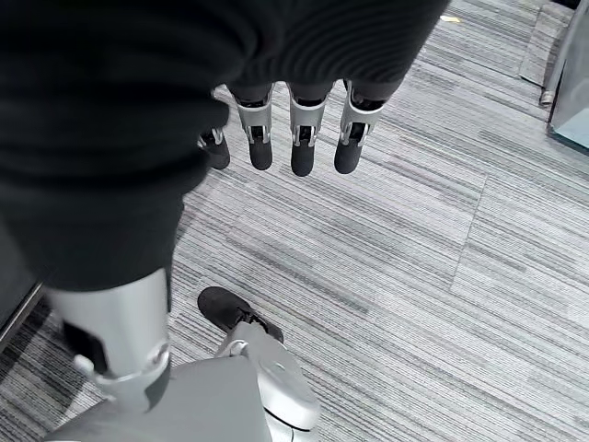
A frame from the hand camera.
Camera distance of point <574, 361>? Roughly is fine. About 54 centimetres from the camera.
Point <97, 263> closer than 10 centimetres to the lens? Yes
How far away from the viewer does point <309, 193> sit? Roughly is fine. Approximately 64 centimetres.
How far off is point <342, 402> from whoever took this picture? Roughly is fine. Maybe 52 centimetres.
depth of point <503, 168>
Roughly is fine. Roughly 66 centimetres from the viewpoint.
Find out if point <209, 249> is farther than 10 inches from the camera Yes
